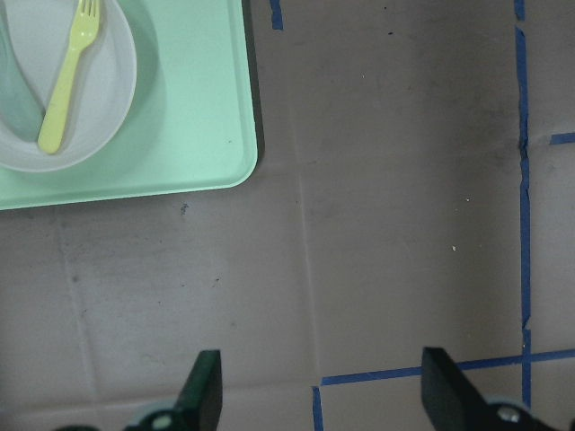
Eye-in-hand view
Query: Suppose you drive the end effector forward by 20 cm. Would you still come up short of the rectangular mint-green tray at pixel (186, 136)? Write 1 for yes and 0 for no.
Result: 1
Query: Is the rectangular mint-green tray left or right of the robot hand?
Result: My answer: left.
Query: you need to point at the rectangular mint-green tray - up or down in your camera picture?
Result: In the picture, up.
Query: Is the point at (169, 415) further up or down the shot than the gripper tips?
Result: The point at (169, 415) is further down in the shot.
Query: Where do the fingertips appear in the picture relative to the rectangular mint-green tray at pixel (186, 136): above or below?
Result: The fingertips appear below the rectangular mint-green tray at pixel (186, 136) in the picture.
